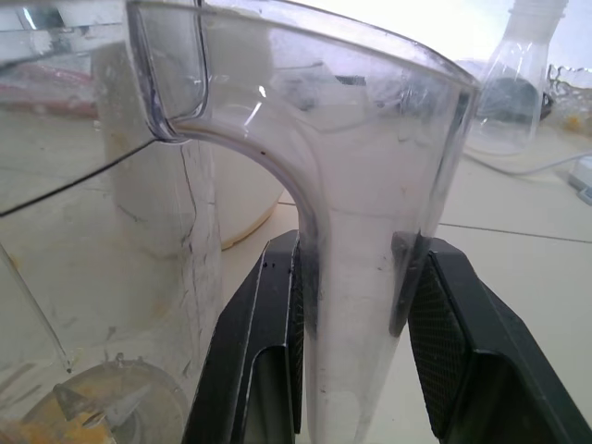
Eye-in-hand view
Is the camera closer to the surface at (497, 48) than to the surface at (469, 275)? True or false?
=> false
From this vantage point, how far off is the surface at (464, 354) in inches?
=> 2.3 in.
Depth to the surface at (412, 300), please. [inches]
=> The surface at (412, 300) sits about 3.1 in away.
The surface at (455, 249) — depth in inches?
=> 3.0 in from the camera.
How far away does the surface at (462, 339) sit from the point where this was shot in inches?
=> Looks like 2.3 in.
